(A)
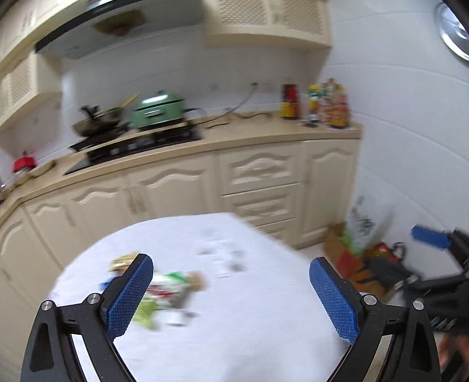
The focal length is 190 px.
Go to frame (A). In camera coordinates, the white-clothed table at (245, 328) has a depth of 191 millimeters.
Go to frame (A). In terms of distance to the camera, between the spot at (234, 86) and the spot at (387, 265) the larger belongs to the spot at (234, 86).
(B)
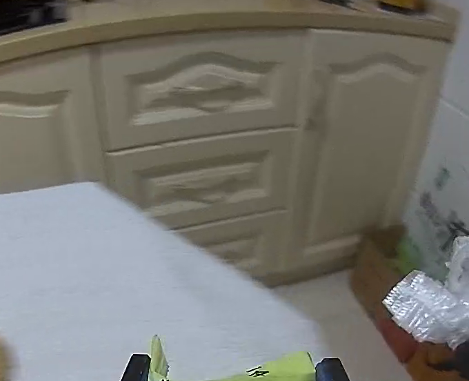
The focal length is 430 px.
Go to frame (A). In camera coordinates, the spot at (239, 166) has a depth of 875 millimeters.
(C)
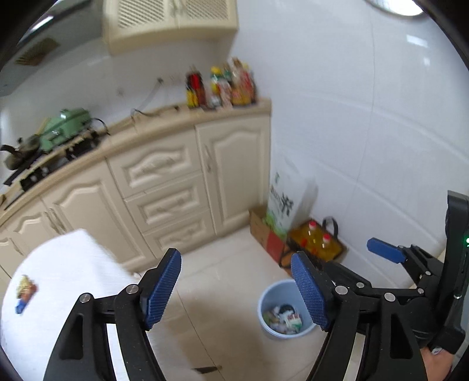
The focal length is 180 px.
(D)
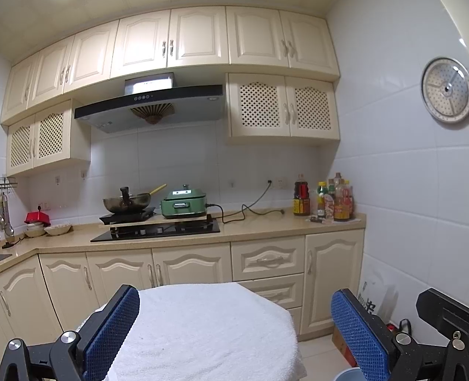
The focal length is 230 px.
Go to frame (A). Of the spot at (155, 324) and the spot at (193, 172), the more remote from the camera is the spot at (193, 172).
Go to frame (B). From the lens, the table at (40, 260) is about 285 millimeters away.
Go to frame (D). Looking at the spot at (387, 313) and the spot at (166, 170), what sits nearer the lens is the spot at (387, 313).
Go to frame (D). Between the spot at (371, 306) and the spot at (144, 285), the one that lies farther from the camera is the spot at (144, 285).
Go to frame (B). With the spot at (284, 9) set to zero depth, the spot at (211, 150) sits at 120 millimeters.
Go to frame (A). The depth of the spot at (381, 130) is 745 millimeters.
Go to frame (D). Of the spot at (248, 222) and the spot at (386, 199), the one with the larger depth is the spot at (248, 222).
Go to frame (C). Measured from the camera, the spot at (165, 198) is 852 millimeters away.
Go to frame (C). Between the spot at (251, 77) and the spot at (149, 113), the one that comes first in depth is the spot at (251, 77).
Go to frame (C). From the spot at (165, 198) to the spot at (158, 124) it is 358 millimeters.
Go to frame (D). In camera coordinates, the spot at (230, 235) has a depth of 1152 millimeters.
